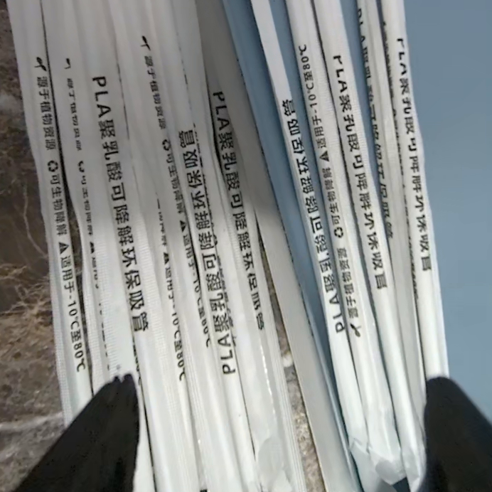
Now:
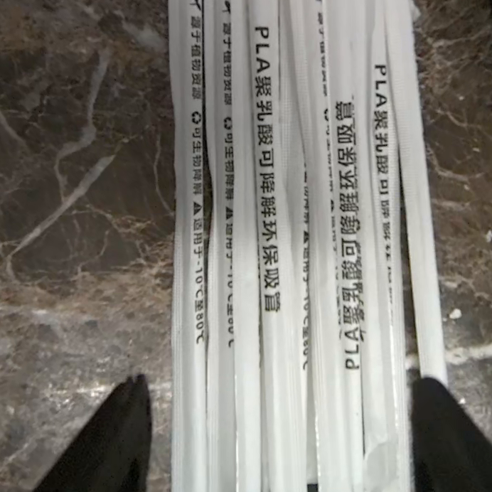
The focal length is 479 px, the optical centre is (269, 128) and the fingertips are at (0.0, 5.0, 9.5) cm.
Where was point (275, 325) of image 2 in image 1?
[145, 343]
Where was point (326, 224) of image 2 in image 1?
[179, 243]
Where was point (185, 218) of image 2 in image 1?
[54, 258]
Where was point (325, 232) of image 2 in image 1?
[180, 251]
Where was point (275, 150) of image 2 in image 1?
[126, 184]
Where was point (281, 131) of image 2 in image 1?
[132, 165]
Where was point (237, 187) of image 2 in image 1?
[96, 222]
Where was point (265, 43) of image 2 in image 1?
[103, 91]
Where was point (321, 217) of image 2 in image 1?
[174, 237]
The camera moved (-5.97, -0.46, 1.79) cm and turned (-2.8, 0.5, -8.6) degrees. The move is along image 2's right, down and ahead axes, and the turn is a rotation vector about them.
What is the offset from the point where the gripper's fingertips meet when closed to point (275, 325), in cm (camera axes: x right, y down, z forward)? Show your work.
In image 1: (145, 343)
Lens distortion: small
Corrected for the turn = (145, 343) rotated by (2.8, -0.5, 8.6) degrees = (114, 295)
Parallax in x = 114 − 275 = -161 px
Pixels from centre = 114 − 269 = -155 px
Depth = (focal length × move right − pixels from centre × move ahead) / parallax = (479 × (-5.97) − (-155) × 1.79) / (-161) = (-2859.63 − (-277.45)) / (-161) = -2582.18 / (-161) = 16.0 cm
Right of the camera ≈ 0.2 cm
Down from the camera ≈ 6.2 cm
From the fingertips = (right, down, depth) − fingertips = (0.2, 6.2, 16.0) − (0.0, 5.0, 9.5) = (0.2, 1.2, 6.5) cm
Between the fingers? no
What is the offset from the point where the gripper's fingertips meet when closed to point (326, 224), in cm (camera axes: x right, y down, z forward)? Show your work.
In image 1: (179, 243)
Lens distortion: small
Corrected for the turn = (179, 243) rotated by (2.8, -0.5, 8.6) degrees = (161, 204)
Parallax in x = 161 − 326 = -165 px
Pixels from centre = 161 − 269 = -108 px
Depth = (focal length × move right − pixels from centre × move ahead) / parallax = (479 × (-5.97) − (-108) × 1.79) / (-165) = (-2859.63 − (-193.32)) / (-165) = -2666.31 / (-165) = 16.2 cm
Right of the camera ≈ 1.9 cm
Down from the camera ≈ 3.0 cm
From the fingertips = (right, down, depth) − fingertips = (1.9, 3.0, 16.2) − (0.0, 5.0, 9.5) = (1.9, -2.0, 6.7) cm
Between the fingers? no
